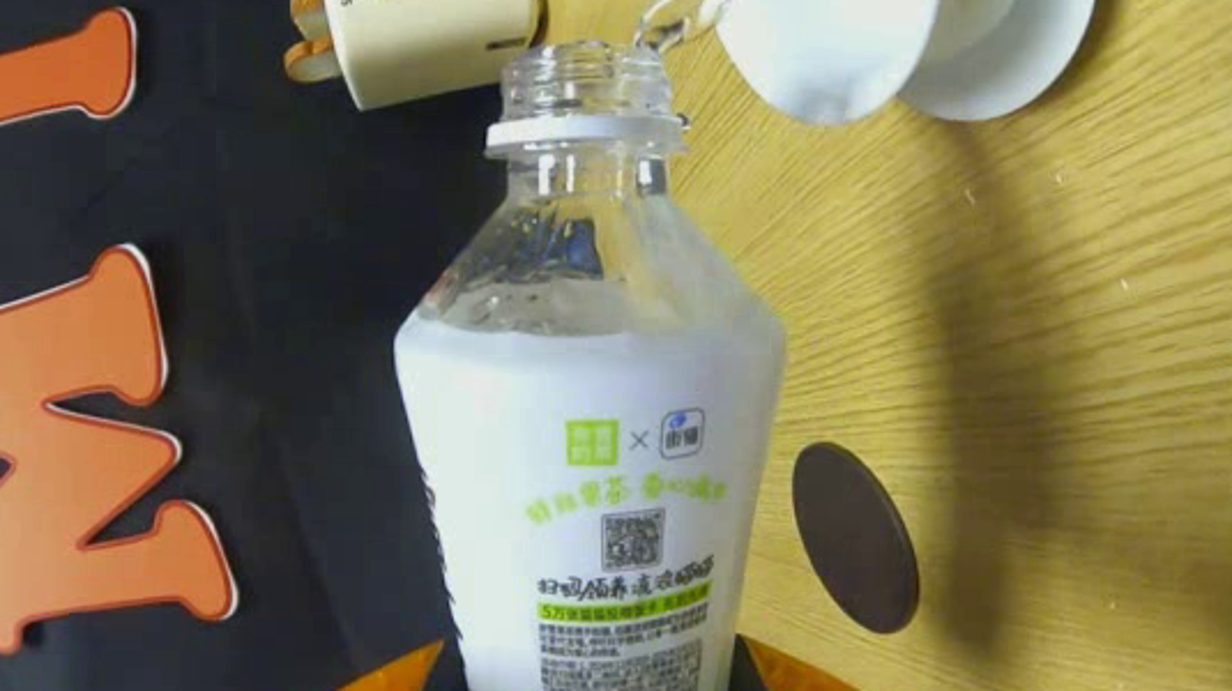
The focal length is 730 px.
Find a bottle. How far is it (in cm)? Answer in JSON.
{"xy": [590, 351], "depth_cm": 8.4}
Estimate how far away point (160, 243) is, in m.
0.560
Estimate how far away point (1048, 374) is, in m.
0.143
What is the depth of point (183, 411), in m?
0.540
